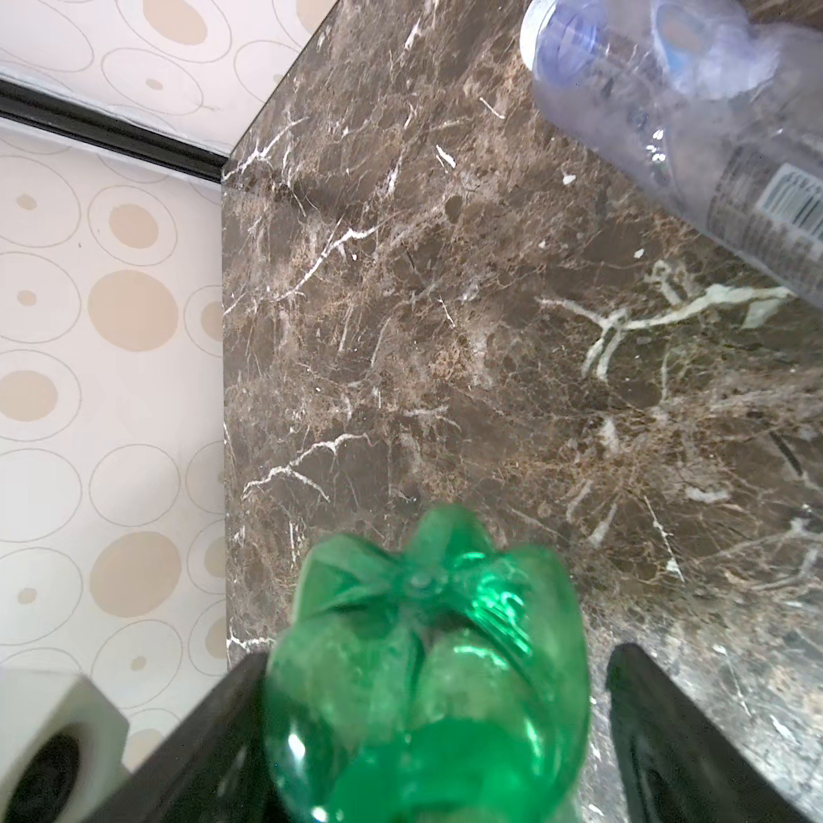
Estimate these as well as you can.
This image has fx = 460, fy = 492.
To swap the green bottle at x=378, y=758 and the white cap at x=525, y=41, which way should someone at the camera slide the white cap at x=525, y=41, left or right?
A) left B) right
A
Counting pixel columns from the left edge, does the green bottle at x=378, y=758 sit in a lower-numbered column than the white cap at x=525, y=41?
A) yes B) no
A
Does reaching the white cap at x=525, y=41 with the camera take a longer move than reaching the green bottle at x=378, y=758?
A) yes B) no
A
